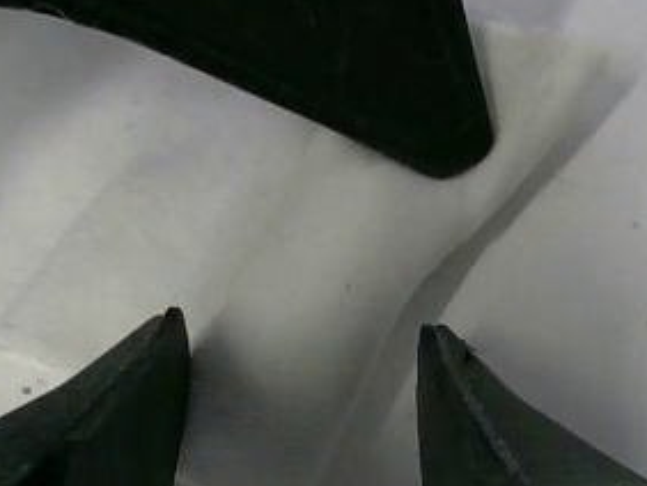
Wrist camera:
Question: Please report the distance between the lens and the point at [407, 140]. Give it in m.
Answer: About 0.15 meters.

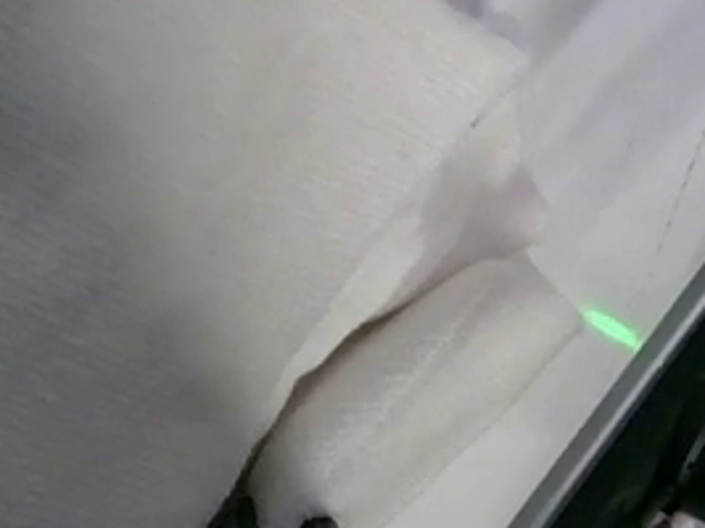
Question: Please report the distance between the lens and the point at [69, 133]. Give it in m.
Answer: About 0.10 meters.

